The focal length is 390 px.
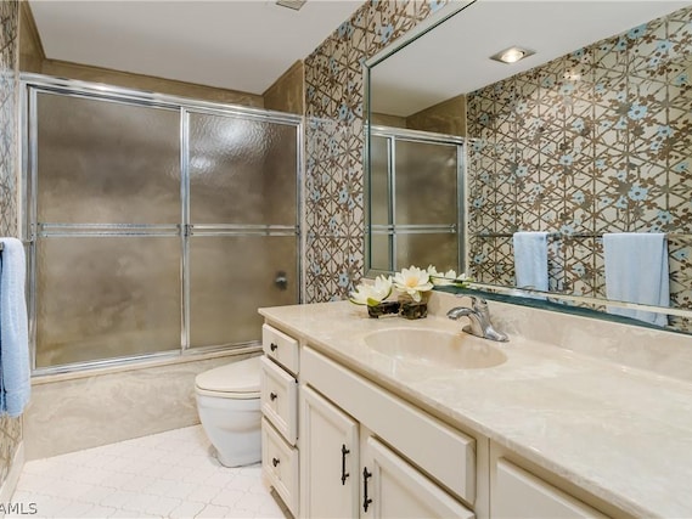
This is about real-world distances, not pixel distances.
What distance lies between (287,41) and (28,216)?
1696 mm

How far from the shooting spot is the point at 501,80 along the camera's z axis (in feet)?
4.36

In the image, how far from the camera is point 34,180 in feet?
6.35

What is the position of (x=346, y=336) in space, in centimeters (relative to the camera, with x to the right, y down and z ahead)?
(0, 24, 125)

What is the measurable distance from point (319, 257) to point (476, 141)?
128 cm

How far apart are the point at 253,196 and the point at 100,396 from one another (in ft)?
4.71

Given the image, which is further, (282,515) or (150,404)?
(150,404)

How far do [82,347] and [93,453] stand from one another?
56cm

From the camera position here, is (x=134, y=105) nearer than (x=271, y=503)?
No

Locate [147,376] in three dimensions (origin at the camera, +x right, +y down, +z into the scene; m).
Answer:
(-1.14, 0.67, 2.23)

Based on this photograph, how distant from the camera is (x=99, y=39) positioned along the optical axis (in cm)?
227

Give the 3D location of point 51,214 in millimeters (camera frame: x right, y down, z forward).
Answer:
(-1511, -231, 1987)

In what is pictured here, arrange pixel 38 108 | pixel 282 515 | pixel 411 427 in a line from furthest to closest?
pixel 38 108 → pixel 282 515 → pixel 411 427

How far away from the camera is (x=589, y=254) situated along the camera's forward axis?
1.07m

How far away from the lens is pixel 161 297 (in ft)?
7.51

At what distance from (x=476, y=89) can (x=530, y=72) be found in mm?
230

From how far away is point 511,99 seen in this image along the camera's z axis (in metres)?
1.29

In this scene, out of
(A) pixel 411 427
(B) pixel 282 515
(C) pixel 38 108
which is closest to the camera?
(A) pixel 411 427

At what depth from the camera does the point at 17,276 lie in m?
1.20

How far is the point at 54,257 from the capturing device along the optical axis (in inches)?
78.9

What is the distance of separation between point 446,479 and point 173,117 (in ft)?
7.56

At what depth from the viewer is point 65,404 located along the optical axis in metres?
2.03
